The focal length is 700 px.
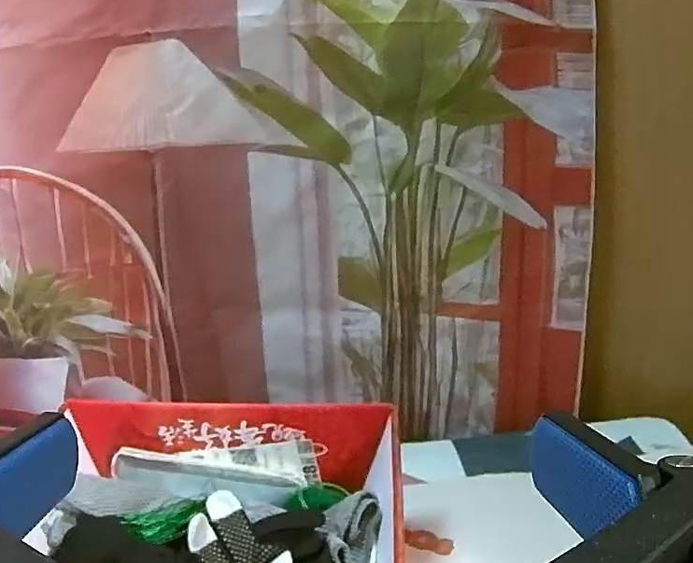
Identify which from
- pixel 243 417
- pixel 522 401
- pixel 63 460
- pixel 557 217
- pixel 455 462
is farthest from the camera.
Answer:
pixel 522 401

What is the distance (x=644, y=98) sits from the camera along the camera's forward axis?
75.3 centimetres

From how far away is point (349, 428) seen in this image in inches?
24.43

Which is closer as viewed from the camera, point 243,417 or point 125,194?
point 243,417

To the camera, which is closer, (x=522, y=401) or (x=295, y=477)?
(x=295, y=477)

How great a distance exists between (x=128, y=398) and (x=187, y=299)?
0.578ft

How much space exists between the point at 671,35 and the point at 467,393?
51.7 cm

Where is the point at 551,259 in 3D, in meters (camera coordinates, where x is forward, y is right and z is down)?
(0.843, 0.254, -0.026)

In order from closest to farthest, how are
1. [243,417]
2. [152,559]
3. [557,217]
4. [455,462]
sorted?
[152,559] → [243,417] → [455,462] → [557,217]

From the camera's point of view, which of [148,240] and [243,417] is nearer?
[243,417]

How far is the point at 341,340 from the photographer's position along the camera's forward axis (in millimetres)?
887

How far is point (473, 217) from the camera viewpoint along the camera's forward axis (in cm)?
82.6

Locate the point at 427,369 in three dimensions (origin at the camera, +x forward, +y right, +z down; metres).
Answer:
(0.896, 0.104, 0.113)

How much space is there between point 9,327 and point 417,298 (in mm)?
550

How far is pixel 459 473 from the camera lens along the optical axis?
2.404 feet

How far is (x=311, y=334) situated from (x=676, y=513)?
0.815 meters

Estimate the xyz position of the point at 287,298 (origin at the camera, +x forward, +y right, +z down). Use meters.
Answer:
(0.868, -0.073, 0.021)

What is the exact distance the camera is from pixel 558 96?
2.541ft

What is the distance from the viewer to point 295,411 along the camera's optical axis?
24.31 inches

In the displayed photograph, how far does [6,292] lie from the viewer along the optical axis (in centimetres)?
86.8

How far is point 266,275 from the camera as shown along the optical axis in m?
0.857

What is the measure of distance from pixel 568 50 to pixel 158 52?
475 millimetres

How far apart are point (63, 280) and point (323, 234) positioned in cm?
34.4
